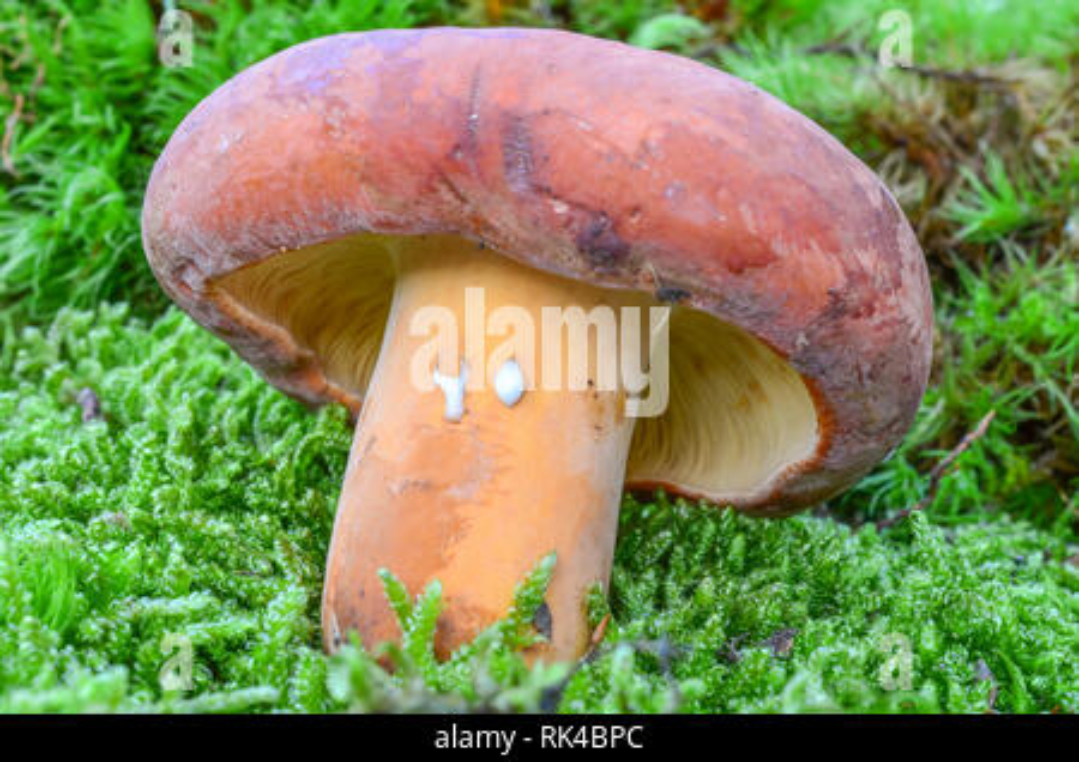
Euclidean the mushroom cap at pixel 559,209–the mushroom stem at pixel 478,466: 4 cm.
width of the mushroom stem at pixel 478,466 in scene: 4 cm.
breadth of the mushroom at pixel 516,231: 10 cm.
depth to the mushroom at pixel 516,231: 16 cm.
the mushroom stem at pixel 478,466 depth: 18 cm.
